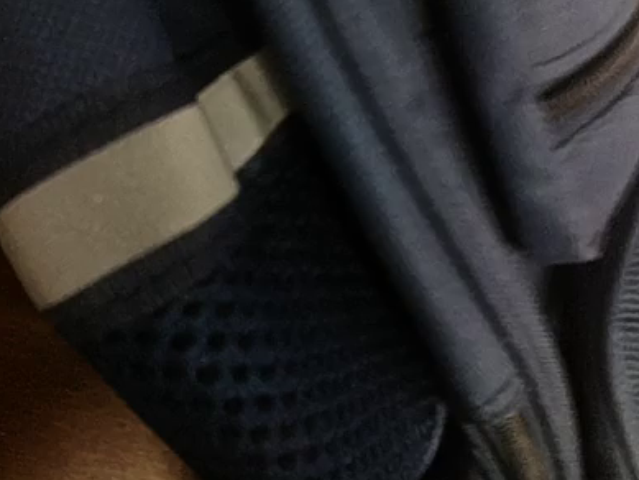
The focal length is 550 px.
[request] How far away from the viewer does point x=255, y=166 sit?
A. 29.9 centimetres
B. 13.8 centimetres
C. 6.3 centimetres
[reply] C
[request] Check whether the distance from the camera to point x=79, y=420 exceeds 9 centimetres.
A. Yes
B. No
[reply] A
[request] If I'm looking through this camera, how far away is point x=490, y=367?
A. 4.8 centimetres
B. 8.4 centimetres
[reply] B
